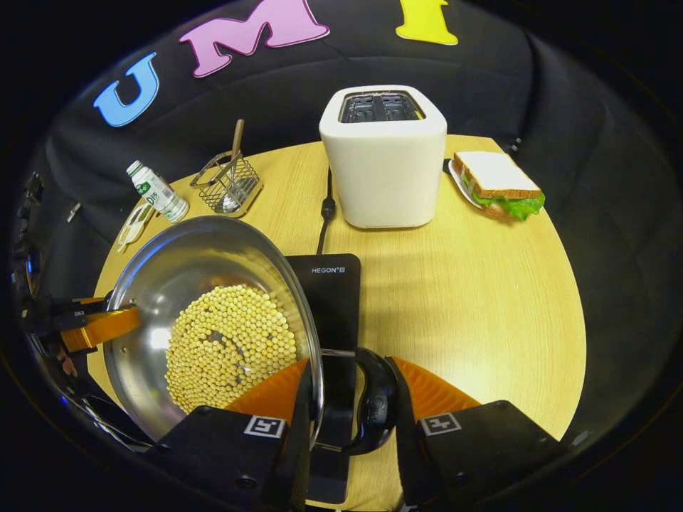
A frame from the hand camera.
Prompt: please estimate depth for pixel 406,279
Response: Maybe 252 millimeters.

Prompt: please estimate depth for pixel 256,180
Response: Maybe 401 millimeters.

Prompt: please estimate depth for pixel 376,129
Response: Maybe 164 millimeters.

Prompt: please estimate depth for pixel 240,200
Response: Maybe 368 millimeters.

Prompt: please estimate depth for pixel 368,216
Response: Maybe 269 millimeters.

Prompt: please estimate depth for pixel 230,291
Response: Maybe 206 millimeters.

